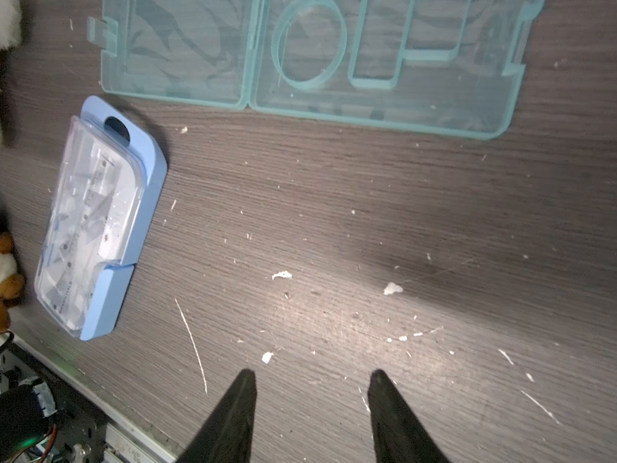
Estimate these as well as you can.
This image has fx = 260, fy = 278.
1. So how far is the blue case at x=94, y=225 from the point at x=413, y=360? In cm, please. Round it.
27 cm.
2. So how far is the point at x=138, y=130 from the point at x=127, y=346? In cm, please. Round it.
20 cm.
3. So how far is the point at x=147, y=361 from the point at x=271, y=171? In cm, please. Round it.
21 cm.
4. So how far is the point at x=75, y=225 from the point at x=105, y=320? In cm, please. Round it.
9 cm.
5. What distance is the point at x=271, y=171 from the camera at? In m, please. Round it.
0.18 m.
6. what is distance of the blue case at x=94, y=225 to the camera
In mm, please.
228 mm.
